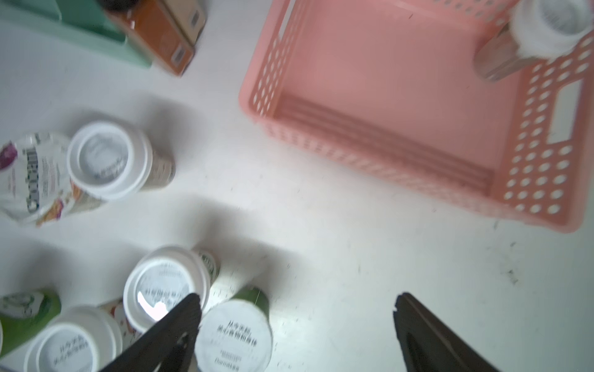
am i left of the lid at <161, 283>
Options: No | Yes
=> No
How far is the lid at <161, 283> in front of your fingers, counting only the gripper's forward direction?
Options: 17.3 centimeters | 6.9 centimeters | 11.0 centimeters | 4.4 centimeters
=> 6.9 centimeters
